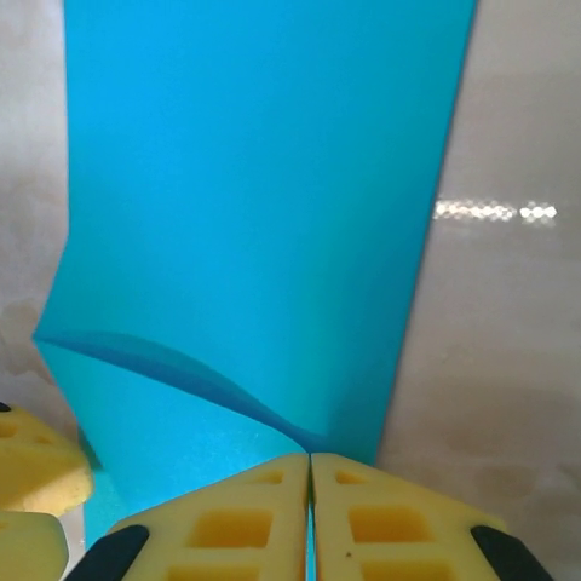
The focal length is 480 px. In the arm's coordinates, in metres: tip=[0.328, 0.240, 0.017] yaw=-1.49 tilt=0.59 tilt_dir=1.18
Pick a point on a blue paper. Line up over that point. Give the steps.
Blue paper: pixel (256, 139)
Where the gripper would land: (333, 455)
Gap right in the image ≈ -0.017 m
Gap up in the image ≈ 0.065 m
Image right, in the arm's axes = (cos(yaw), sin(yaw)) = (cos(-1.49), sin(-1.49)) = (0.081, -0.997)
Image up, in the arm's axes = (-sin(yaw), cos(yaw)) = (0.997, 0.081)
Move = gap right × image right + gap up × image up = -0.017 × (0.081, -0.997) + 0.065 × (0.997, 0.081) = (0.063, 0.022) m
Target = tip + move = (0.328, 0.240) + (0.063, 0.022) = (0.391, 0.262) m
Distance to move = √(0.063² + 0.022²) = 0.067 m
Lined up already (within 0.02 m)? 0.067 ≥ 0.02, so no
